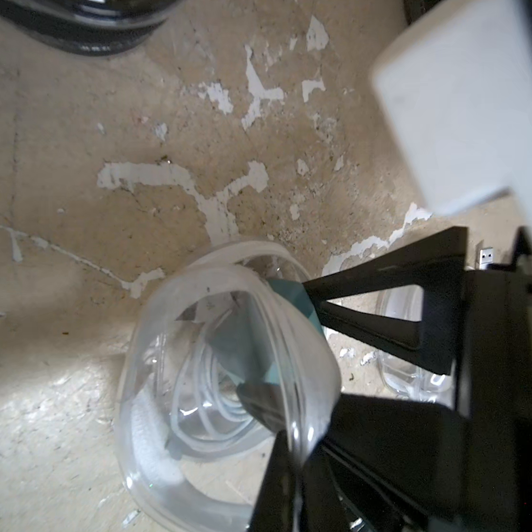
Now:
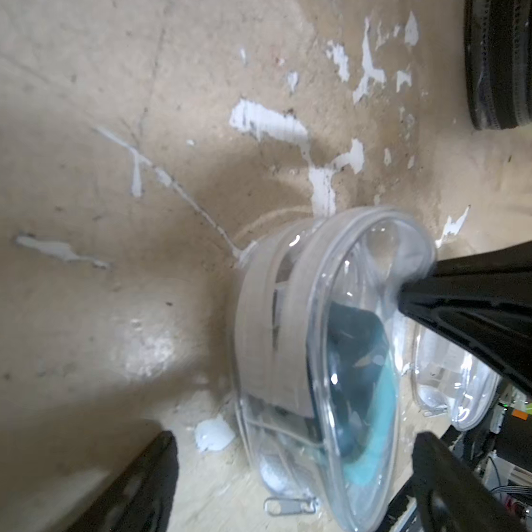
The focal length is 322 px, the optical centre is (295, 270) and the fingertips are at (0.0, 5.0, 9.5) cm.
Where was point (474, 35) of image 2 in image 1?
[412, 11]
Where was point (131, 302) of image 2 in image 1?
[30, 336]
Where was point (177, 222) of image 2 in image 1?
[60, 272]
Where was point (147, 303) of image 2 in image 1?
[44, 335]
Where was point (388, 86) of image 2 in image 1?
[290, 100]
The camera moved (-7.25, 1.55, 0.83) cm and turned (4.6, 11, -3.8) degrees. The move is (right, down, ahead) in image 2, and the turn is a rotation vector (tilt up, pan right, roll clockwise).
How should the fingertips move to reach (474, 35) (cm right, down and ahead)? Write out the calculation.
Same point in image 1: (412, 11)
Lens distortion: small
With the camera's turn undone = (412, 11) rotated by (-4.6, -11, 3.8) degrees = (355, 68)
Parallax in x = 355 - 474 = -119 px
Pixels from centre = 355 - 295 = 60 px
Depth = (focal length * move right - pixels from centre * move ahead) / parallax = (322 * (-7.25) - 60 * 0.83) / (-119) = (-2334.5 - 49.8) / (-119) = -2384.3 / (-119) = 20.0 cm
Right of the camera ≈ 11.2 cm
Down from the camera ≈ -13.7 cm
Offset = (right, down, depth) - fingertips = (11.2, -13.7, 20.0) - (0.0, 5.0, 9.5) = (11.2, -18.7, 10.5) cm
Would closing now pinch that exact spot? no
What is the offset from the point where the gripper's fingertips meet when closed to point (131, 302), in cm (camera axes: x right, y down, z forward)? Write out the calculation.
Same point in image 1: (30, 336)
Lens distortion: small
With the camera's turn undone = (30, 336) rotated by (-4.6, -11, 3.8) degrees = (-109, 357)
Parallax in x = -109 - 131 = -240 px
Pixels from centre = -109 - 295 = -404 px
Depth = (focal length * move right - pixels from centre * move ahead) / parallax = (322 * (-7.25) - (-404) * 0.83) / (-240) = (-2334.5 - (-335.32)) / (-240) = -1999.18 / (-240) = 8.3 cm
Right of the camera = (x - centre x) * depth / focal length = (131 - 295) * 8.3 / 322 = -4.2 cm
Down from the camera = (y - centre y) * depth / focal length = (302 - 270) * 8.3 / 322 = 0.8 cm
Offset = (right, down, depth) - fingertips = (-4.2, 0.8, 8.3) - (0.0, 5.0, 9.5) = (-4.2, -4.2, -1.2) cm
Would closing now pinch that exact spot? no
